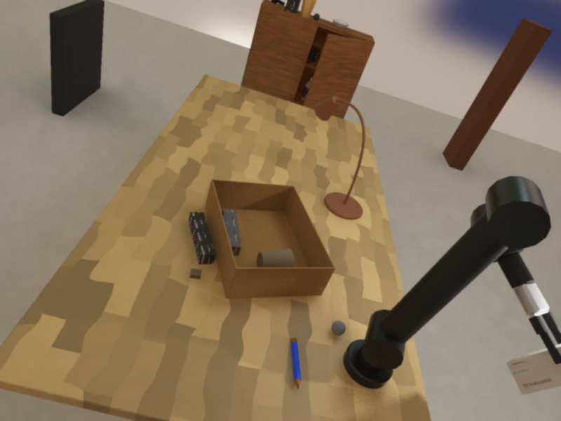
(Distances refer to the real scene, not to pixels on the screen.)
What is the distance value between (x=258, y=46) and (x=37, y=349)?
87.26 inches

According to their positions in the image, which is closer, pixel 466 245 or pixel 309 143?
pixel 466 245

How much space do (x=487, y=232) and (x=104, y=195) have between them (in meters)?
2.047

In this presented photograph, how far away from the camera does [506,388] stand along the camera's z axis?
207.7cm

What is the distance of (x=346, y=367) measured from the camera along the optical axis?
3.570 feet

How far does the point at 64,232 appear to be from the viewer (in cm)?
203.2

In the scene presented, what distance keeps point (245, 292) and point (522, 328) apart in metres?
2.057

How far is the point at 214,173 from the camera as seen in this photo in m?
1.638

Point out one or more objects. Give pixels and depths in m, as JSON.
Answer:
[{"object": "ball", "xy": [338, 328], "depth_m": 1.156}, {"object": "cup", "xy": [275, 259], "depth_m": 1.251}, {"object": "box", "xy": [201, 238], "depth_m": 1.270}, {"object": "marker", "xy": [295, 361], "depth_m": 1.051}]

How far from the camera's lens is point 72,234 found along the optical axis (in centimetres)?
203.6

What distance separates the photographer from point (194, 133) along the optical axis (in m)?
1.837

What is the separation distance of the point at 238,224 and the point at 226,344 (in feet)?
1.412

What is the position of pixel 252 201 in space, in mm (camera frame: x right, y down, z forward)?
(-100, -31, 1492)

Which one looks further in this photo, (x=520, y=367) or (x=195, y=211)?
(x=195, y=211)

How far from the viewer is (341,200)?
172.4 cm

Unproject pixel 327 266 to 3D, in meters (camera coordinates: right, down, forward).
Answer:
(0.140, 0.167, 1.249)

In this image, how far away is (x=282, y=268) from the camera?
1151mm
